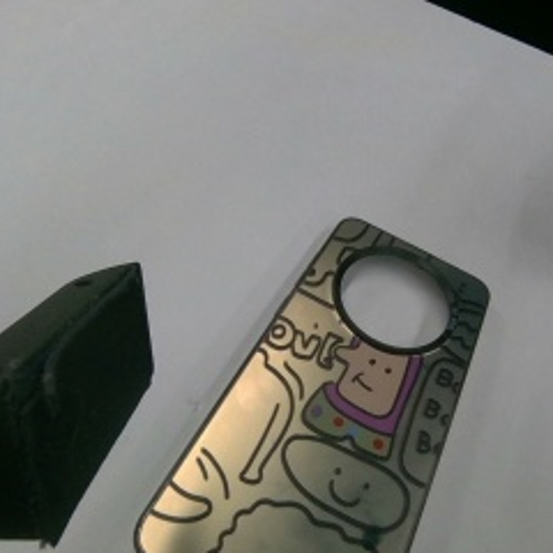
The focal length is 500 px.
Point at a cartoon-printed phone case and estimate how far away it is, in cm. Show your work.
Location: (302, 471)
Opposite edges: (239, 369), (425, 493)
Span in pixels = sqrt((425 - 239)^2 + (493 - 369)^2) = 224 px
Real span ≈ 7.8 cm
Depth = focal length * real span / span in pixels = 500 * 7.8 / 224 = 17.4 cm
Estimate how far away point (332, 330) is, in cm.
20.1
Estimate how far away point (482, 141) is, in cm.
32.3
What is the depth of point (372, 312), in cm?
22.6
